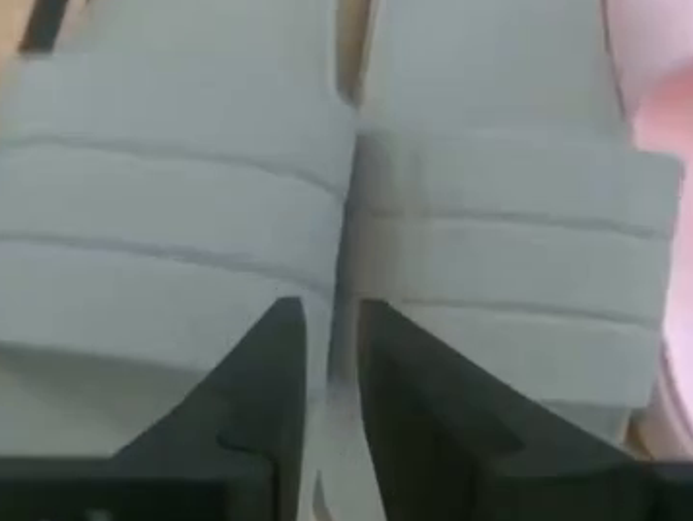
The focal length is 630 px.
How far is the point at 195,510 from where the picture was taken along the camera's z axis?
35 millimetres

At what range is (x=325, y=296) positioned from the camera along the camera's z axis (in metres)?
0.158

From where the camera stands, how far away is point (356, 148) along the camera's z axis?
0.171m

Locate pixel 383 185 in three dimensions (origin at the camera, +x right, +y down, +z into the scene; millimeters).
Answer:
(9, -20, 168)

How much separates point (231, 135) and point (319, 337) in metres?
0.054

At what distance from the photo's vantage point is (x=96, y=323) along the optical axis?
14.2 cm

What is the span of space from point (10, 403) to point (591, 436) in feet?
0.440

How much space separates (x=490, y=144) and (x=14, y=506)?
0.150 metres

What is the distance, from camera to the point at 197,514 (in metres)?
0.035

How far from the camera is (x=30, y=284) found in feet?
0.465

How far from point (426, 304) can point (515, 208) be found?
3.3 cm

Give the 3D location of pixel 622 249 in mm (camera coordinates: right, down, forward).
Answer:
(70, -3, 170)

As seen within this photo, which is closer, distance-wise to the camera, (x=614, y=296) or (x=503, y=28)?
(x=614, y=296)

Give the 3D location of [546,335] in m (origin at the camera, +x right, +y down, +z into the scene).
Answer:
(0.050, 0.019, 0.168)

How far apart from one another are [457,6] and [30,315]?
159mm

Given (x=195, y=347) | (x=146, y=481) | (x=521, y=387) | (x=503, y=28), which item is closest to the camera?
(x=146, y=481)

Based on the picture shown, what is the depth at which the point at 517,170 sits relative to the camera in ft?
0.548

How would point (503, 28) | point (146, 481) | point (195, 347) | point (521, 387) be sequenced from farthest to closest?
point (503, 28)
point (521, 387)
point (195, 347)
point (146, 481)

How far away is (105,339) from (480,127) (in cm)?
10.8

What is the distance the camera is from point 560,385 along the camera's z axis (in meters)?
0.169

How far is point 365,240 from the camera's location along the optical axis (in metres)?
0.169

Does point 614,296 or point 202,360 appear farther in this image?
point 614,296

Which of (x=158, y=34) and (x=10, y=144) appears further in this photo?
(x=158, y=34)
